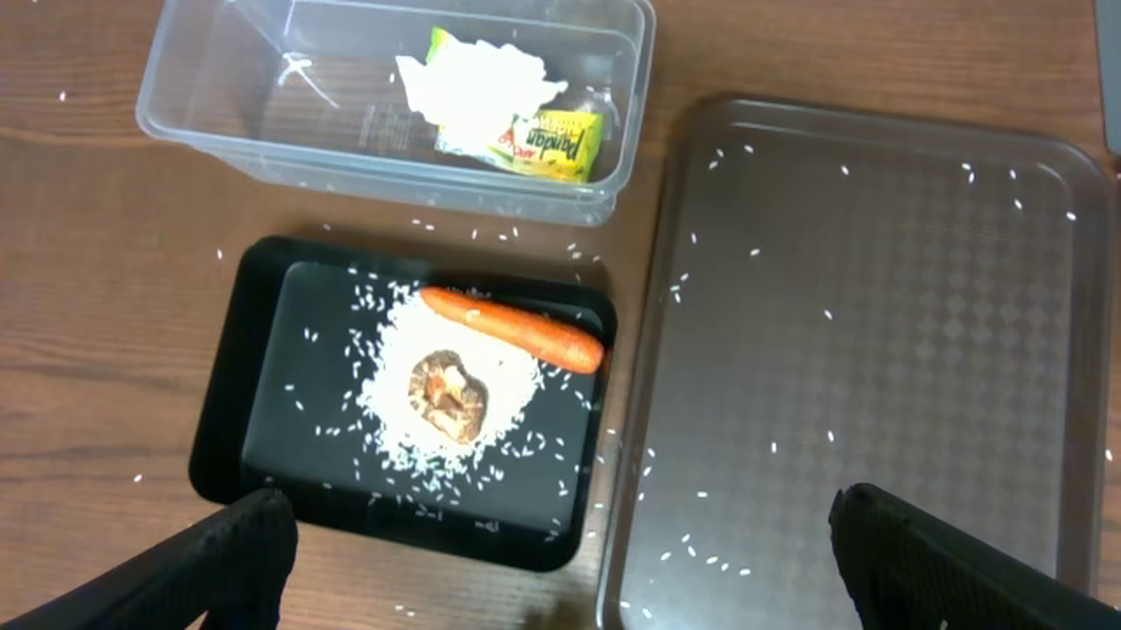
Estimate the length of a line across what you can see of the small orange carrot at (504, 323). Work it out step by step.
Physical span ~ 13.9 cm
Endpoints: (421, 292), (602, 360)
Span in the image = sqrt((602 - 421)**2 + (360 - 292)**2) = 193 px
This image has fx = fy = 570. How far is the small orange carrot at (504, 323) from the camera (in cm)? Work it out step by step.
Distance = focal length * physical span / span in the image = 570 * 13.9 / 193 = 41.1 cm
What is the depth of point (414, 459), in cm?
40.7
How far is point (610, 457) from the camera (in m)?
0.395
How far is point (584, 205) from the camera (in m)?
0.362
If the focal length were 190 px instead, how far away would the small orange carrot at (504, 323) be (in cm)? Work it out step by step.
Distance = focal length * physical span / span in the image = 190 * 13.9 / 193 = 13.7 cm
